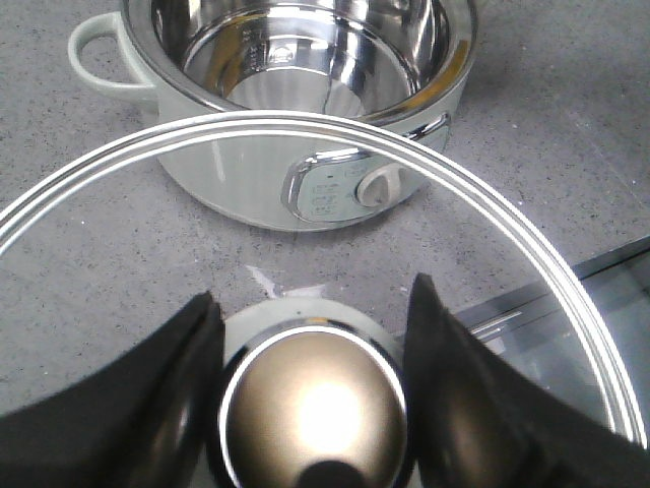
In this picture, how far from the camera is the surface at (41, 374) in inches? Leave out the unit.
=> 12.8
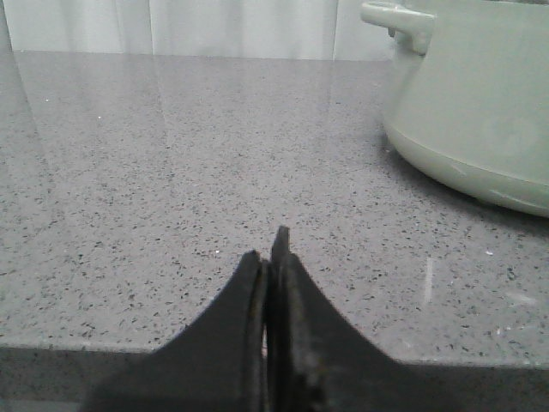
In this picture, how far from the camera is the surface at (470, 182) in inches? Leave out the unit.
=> 10.9
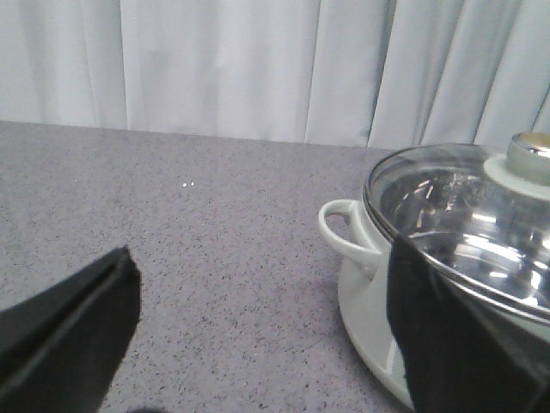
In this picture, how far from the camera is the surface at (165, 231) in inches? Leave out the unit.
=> 20.2
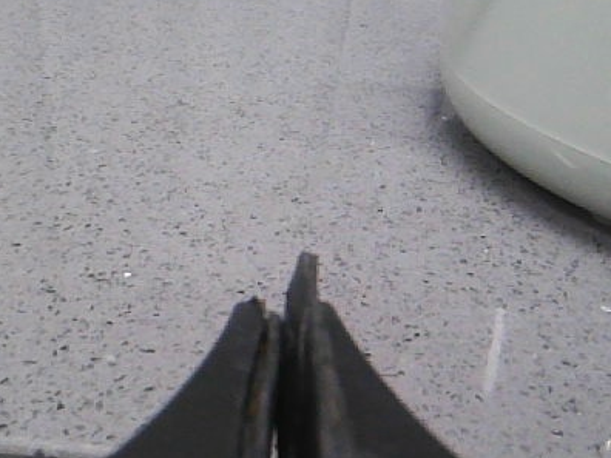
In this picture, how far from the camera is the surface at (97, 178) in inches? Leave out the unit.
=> 11.5
